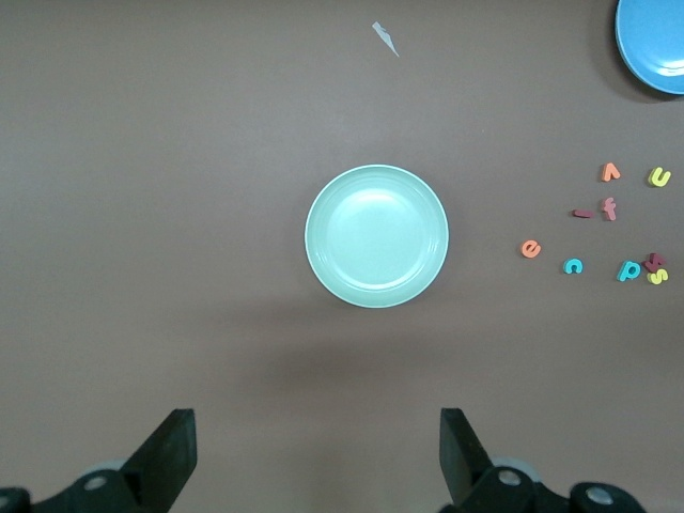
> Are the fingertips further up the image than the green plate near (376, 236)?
No
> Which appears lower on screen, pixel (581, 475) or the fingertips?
Pixel (581, 475)
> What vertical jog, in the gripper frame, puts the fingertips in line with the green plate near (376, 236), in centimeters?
Up: 6 cm
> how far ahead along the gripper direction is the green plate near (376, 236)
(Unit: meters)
Roughly 0.43 m
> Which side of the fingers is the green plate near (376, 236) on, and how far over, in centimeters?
Right: 5 cm
